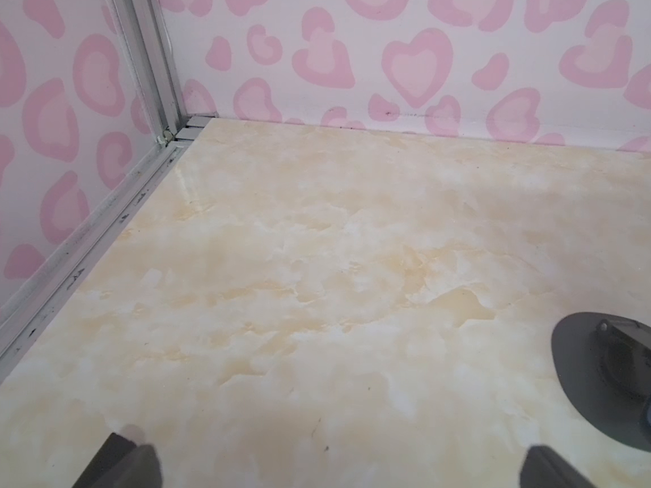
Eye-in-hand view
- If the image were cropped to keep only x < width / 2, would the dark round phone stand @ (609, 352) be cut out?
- yes
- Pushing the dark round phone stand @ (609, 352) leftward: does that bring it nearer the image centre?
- yes
